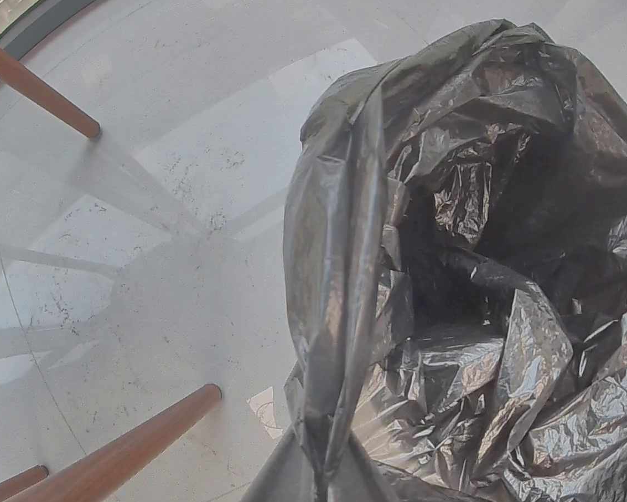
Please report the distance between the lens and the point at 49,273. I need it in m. That's 0.332 meters.
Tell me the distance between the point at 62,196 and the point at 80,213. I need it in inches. approx 2.1 inches
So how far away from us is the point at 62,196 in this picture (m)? Looks like 0.351 meters.
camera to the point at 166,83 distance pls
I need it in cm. It's about 38.9 centimeters away.
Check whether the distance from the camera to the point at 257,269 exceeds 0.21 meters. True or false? true
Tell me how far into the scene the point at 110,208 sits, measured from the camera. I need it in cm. 35.3 centimeters or so.
